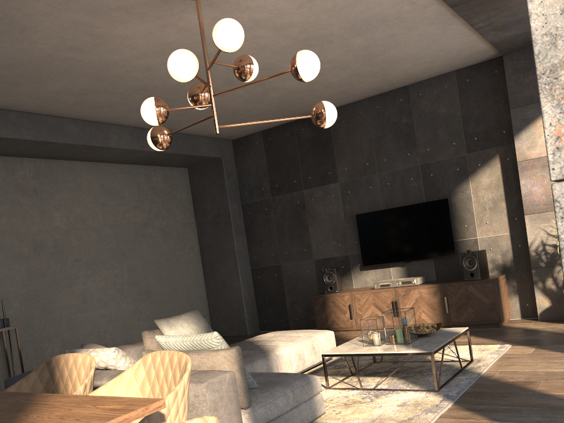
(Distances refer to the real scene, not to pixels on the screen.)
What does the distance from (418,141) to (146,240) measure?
3993 millimetres

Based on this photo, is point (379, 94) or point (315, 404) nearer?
point (315, 404)

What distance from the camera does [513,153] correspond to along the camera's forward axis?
657 centimetres

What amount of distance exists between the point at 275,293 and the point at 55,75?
181 inches

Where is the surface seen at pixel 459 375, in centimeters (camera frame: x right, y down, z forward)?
(140, 129, 430)

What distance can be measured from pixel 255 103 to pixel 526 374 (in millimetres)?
4443

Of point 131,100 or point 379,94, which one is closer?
point 131,100

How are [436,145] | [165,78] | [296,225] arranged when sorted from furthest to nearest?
[296,225], [436,145], [165,78]

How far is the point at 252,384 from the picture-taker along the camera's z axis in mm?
3313

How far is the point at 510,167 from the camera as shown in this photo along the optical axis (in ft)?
21.6

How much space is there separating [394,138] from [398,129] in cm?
12

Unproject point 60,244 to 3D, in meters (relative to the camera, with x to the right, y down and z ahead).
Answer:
(-2.76, 0.41, 6.85)

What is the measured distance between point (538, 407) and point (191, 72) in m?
2.94

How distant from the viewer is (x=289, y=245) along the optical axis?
8.32 m

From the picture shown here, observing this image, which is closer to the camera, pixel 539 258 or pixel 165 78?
pixel 165 78

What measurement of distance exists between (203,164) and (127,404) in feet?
24.0

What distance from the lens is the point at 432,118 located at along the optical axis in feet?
23.3

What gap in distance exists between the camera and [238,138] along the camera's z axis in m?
8.80

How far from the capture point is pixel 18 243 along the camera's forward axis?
6.40m

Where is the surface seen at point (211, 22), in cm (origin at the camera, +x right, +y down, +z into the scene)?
(-56, -148, 455)

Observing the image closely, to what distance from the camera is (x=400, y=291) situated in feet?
22.3

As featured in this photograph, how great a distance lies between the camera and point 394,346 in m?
4.31

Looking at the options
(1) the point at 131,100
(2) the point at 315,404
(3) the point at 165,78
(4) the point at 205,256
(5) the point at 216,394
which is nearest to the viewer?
(5) the point at 216,394
